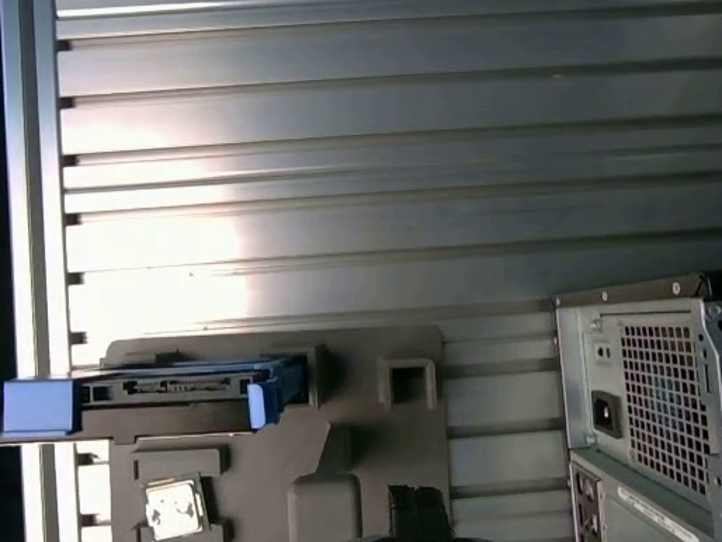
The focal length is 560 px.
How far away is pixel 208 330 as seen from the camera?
1.220 feet

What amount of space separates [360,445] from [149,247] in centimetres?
19.2

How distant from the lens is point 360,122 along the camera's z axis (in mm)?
382

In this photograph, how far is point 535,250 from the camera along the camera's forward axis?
37.2 cm

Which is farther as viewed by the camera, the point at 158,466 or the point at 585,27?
the point at 585,27

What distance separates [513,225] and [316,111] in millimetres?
154

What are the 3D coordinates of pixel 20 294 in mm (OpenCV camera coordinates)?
(-226, 16, 373)

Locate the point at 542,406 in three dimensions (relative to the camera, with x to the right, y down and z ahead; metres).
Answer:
(0.122, 0.091, 0.363)

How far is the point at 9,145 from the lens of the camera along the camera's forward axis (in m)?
0.38

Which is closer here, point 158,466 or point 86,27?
point 158,466

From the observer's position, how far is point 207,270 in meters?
0.38

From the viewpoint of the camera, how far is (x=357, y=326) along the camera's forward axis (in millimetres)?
370

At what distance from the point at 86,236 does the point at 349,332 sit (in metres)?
0.19

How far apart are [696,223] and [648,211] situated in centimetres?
3.4

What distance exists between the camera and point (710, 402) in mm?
199

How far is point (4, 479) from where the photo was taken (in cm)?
115.7

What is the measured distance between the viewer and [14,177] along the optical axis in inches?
14.95

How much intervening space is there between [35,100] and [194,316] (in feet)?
0.60

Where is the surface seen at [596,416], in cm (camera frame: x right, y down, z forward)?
(14.6, 9.0, 33.4)

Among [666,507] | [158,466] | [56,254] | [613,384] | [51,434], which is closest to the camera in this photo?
[51,434]

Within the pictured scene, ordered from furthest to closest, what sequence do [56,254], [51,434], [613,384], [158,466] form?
[56,254]
[158,466]
[613,384]
[51,434]

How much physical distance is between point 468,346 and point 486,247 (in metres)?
0.07

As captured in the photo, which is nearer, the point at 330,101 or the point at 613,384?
the point at 613,384
